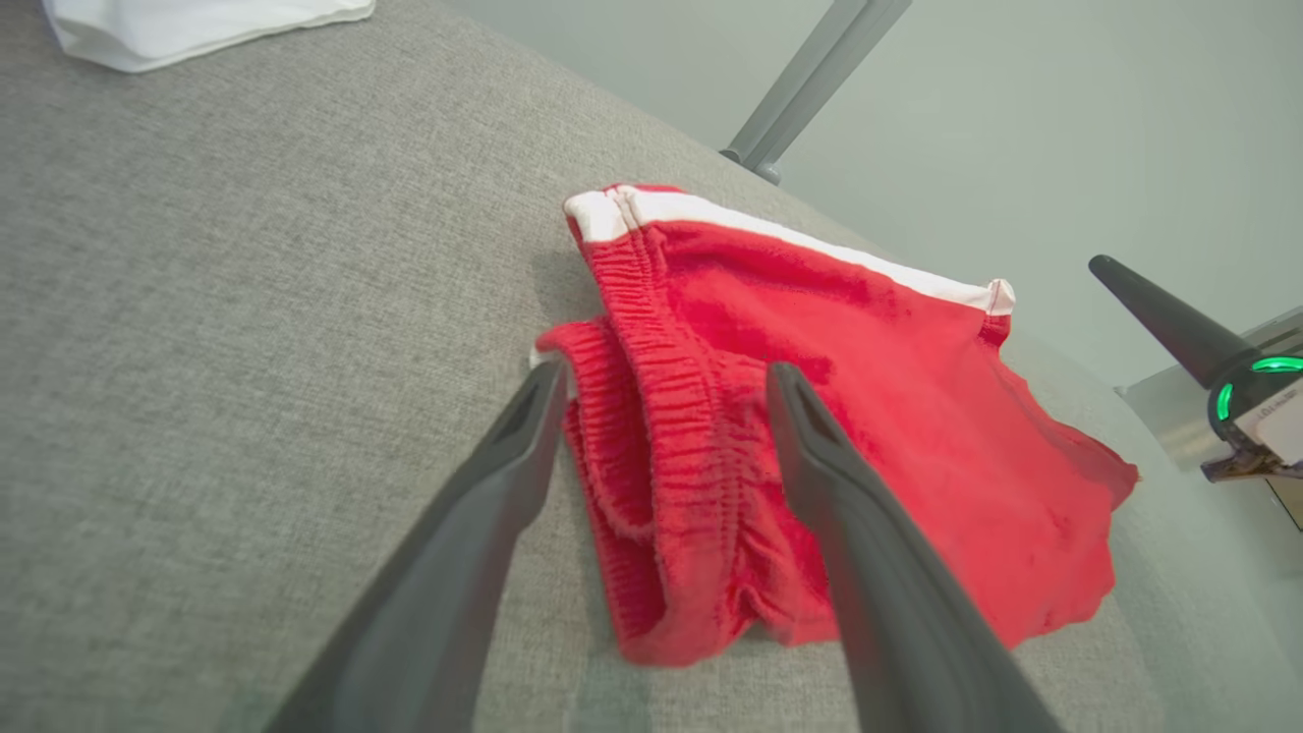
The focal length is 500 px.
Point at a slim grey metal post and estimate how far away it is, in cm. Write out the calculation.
Position in the image: (820, 59)
Edge pixels: (792, 59), (835, 91)
Apparent size = sqrt((835 - 792)^2 + (91 - 59)^2) = 54 px
Real size: about 6.4 cm
Depth = focal length * real size / apparent size = 500 * 6.4 / 54 = 59.3 cm
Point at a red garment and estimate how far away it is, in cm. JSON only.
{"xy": [735, 296], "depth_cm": 15.9}
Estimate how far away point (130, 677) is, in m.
0.075
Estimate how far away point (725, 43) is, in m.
0.536
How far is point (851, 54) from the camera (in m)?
0.549
